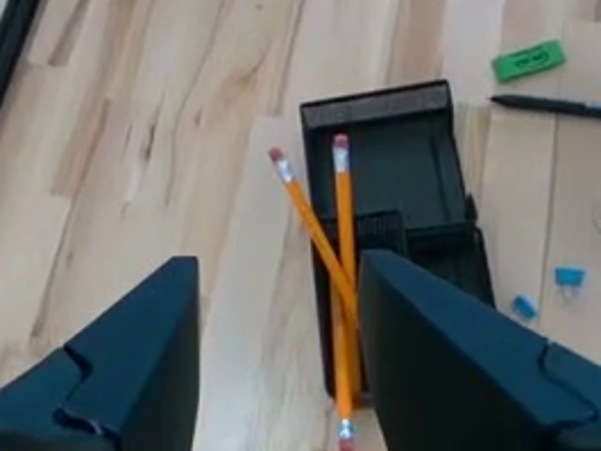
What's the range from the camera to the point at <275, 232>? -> In this image, the depth of the point at <275, 232> is roughly 0.544 m.
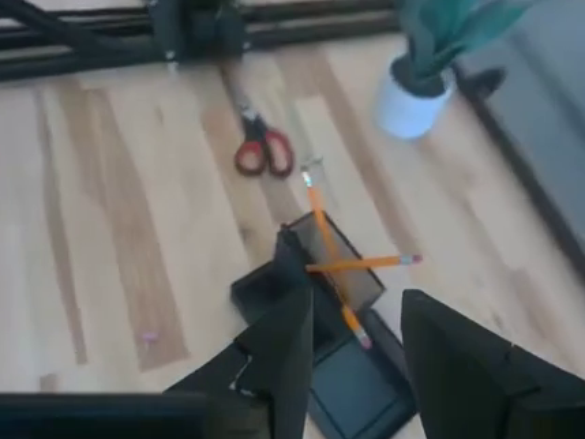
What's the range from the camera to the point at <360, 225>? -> In this image, the depth of the point at <360, 225> is roughly 0.544 m.
